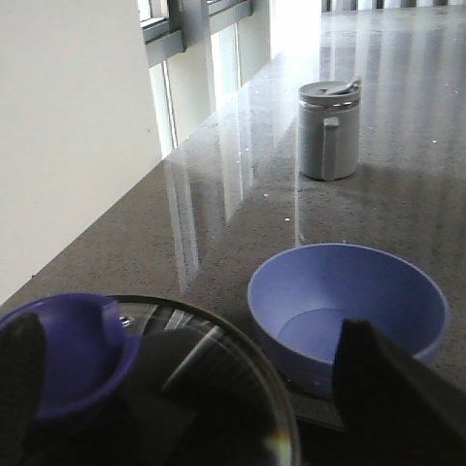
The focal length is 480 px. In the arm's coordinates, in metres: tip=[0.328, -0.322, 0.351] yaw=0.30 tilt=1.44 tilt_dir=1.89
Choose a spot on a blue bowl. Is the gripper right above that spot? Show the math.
Blue bowl: pixel (313, 286)
Where the gripper would land: below the image
Error right in the image: about 0.092 m
Error up in the image: about 0.272 m
Image right, in the arm's axes = (cos(yaw), sin(yaw)) = (cos(0.30), sin(0.30)) = (0.955, 0.296)
Image up, in the arm's axes = (-sin(yaw), cos(yaw)) = (-0.296, 0.955)
Move = error right * image right + error up * image up = 0.092 * (0.955, 0.296) + 0.272 * (-0.296, 0.955) = (0.007, 0.287) m
Goal = tip + move = (0.328, -0.322) + (0.007, 0.287) = (0.335, -0.035) m
Distance to move = sqrt(0.007^2 + 0.287^2) = 0.287 m
Lined up (within 0.02 m)? 0.287 >= 0.02, so no
